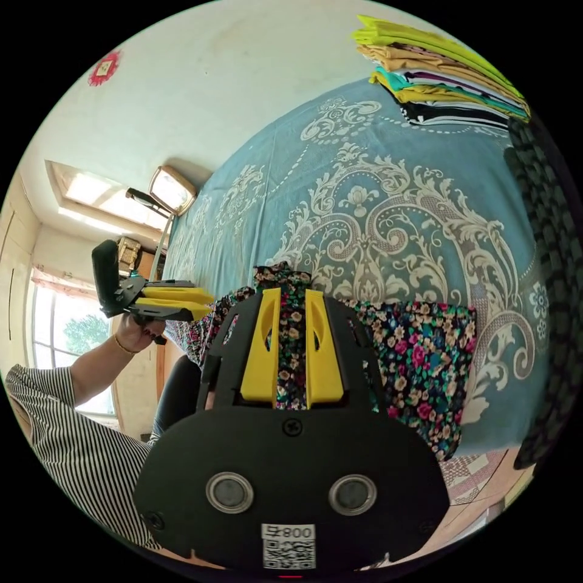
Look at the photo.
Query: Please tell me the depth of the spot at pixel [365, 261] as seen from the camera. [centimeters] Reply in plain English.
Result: Depth: 19.7 centimeters.
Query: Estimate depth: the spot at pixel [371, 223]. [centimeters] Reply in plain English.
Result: 20.2 centimeters, roughly.
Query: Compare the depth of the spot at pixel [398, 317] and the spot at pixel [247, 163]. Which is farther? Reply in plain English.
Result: The spot at pixel [247, 163], I'd say.
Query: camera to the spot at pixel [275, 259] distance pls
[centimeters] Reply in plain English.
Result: Its depth is about 30.4 centimeters.
